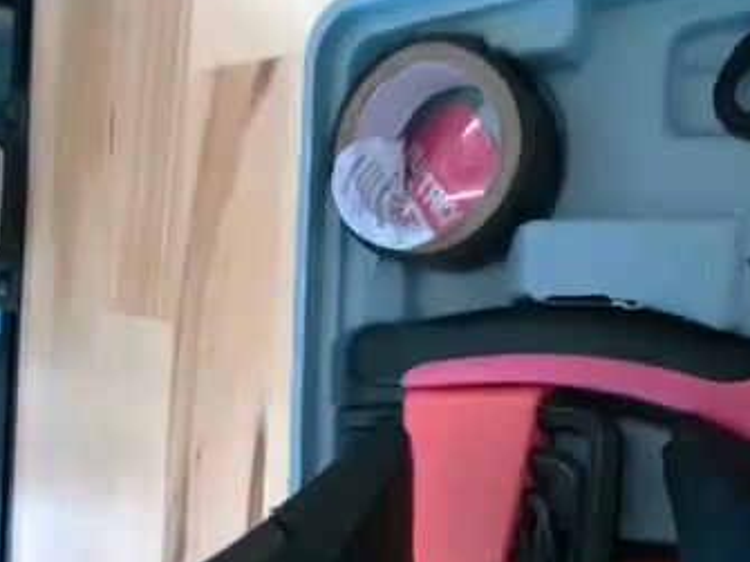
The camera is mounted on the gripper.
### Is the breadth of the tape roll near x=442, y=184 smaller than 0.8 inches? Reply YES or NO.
NO

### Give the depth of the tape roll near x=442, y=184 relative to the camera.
approximately 0.135 metres

